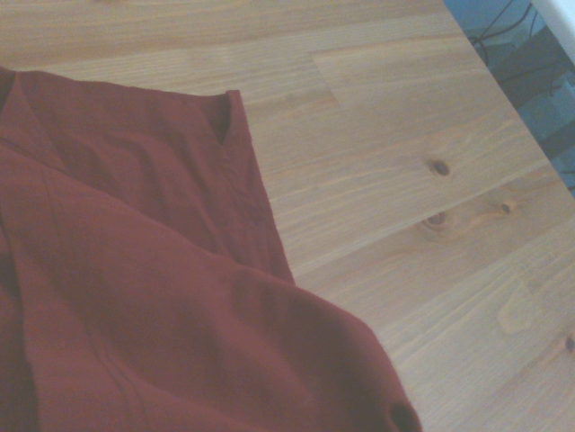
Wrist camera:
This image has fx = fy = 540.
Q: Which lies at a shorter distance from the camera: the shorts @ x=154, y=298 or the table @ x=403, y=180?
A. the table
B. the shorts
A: B
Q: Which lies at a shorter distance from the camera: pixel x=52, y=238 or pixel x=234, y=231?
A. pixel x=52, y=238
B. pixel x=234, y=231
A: A
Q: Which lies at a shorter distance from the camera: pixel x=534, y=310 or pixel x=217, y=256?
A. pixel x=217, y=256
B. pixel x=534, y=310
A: A
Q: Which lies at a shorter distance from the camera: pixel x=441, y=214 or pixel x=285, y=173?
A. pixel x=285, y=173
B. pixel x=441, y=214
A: A
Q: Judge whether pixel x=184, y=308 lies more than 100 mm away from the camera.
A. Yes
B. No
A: A
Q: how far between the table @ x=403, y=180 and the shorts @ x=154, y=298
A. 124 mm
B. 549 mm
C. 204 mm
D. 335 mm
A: C
